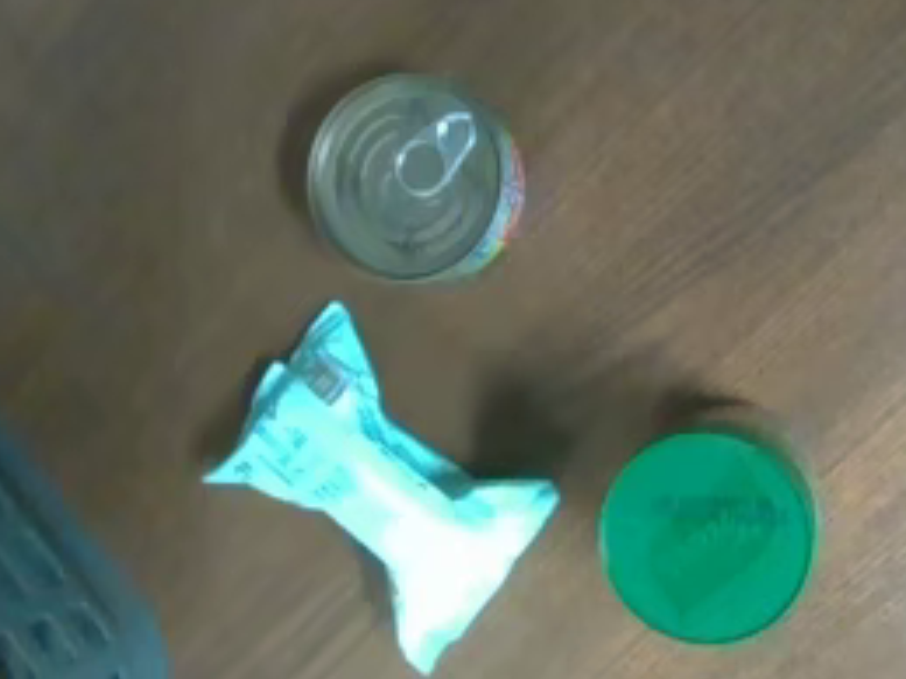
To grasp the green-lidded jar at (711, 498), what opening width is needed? about 6.5 centimetres
